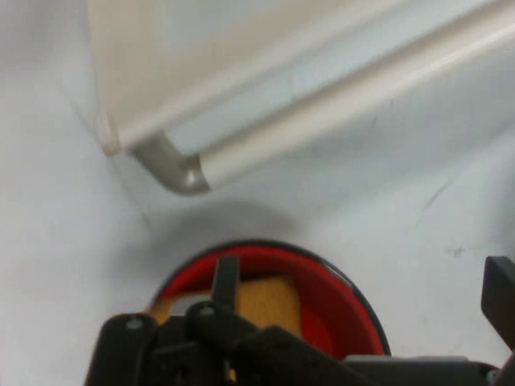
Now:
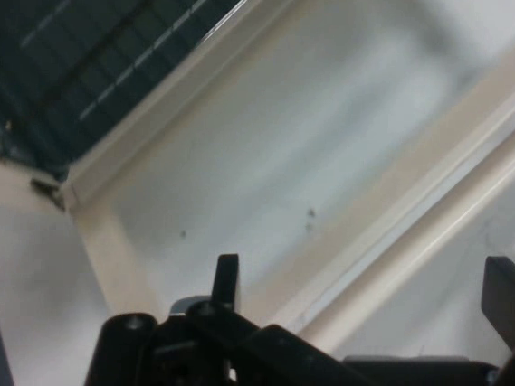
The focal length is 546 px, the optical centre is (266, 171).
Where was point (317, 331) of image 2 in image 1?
[326, 98]
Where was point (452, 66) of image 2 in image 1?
out of view
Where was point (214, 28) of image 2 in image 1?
out of view
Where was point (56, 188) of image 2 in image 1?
out of view
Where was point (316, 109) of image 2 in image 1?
out of view
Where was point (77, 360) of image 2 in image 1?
[42, 90]
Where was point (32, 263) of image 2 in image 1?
out of view
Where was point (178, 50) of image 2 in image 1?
out of view
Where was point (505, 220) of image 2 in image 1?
out of view
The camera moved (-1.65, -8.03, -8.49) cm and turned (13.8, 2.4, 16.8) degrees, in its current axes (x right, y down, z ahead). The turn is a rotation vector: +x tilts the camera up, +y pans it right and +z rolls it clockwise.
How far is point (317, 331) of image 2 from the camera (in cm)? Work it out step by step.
Match in image 1: (326, 98)
Lens distortion: small
Corrected for the turn = (326, 98) rotated by (-13.8, -2.4, -16.8) degrees = (299, 218)
Shift in y = 218 - 331 = -113 px
Pixels from centre = 218 - 171 = 47 px
Depth = (focal length * move down - pixels from centre * move ahead) / shift = (546 * (-8.03) - 47 * (-8.49)) / (-113) = (-4384.38 - (-399.03)) / (-113) = -3985.35 / (-113) = 35.3 cm
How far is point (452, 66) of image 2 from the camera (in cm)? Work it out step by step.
Match in image 1: out of view, so can't triangulate
Depth by eye: about 47.9 cm
